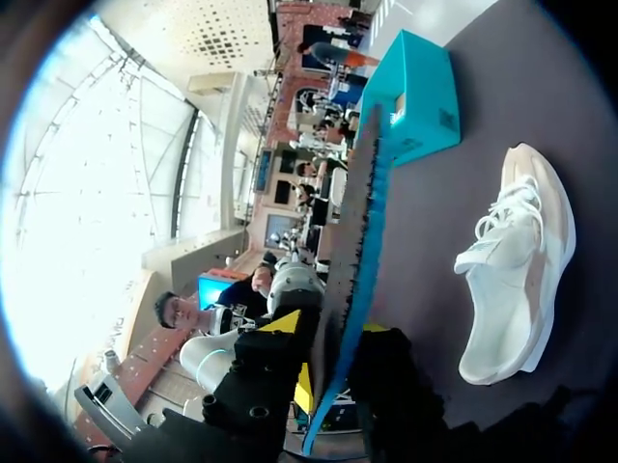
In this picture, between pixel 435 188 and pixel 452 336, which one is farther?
pixel 435 188

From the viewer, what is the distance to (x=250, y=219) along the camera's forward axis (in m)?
7.191

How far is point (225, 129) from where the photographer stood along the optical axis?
594.5 cm

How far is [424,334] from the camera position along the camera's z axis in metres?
0.371

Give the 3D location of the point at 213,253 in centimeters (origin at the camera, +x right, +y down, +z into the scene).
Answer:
(-419.3, 61.9, 699.3)

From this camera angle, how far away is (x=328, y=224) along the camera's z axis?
249.2 centimetres

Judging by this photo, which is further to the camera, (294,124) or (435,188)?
(294,124)

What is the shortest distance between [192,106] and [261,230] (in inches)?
232.09

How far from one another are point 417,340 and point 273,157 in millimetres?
7287

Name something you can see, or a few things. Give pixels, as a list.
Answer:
- insole (362,222)

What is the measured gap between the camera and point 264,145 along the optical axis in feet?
21.721

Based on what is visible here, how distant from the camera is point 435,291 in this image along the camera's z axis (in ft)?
1.209

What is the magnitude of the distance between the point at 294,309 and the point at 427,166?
0.460 meters

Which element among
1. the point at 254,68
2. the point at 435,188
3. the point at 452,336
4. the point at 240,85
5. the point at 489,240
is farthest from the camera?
the point at 240,85

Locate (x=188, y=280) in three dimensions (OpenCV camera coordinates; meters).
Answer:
(-5.067, 1.627, 6.336)

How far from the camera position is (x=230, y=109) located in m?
5.493

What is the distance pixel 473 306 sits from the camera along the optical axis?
256mm

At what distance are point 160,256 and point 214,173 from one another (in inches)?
148.20
